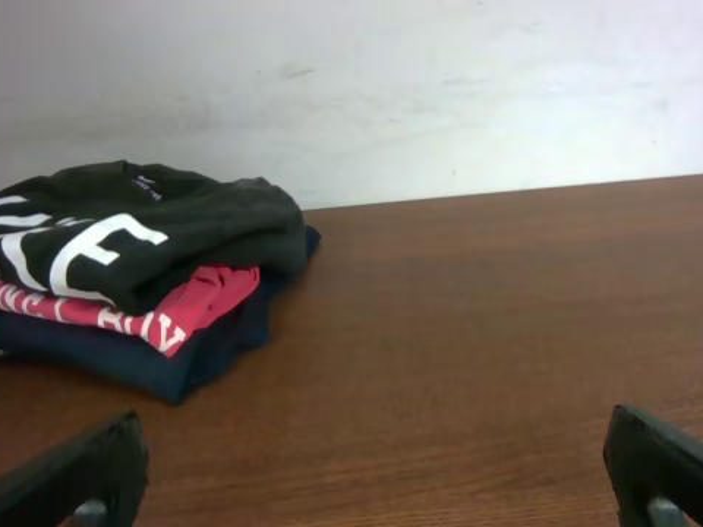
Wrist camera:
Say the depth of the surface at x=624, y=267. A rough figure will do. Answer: 17 inches
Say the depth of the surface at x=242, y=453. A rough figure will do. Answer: 12 inches
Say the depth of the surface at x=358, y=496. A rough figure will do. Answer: 11 inches
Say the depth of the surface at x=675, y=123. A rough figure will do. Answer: 23 inches
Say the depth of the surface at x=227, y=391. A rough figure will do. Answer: 14 inches
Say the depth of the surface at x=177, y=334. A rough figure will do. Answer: 13 inches
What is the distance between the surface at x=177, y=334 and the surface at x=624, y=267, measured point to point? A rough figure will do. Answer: 16 inches
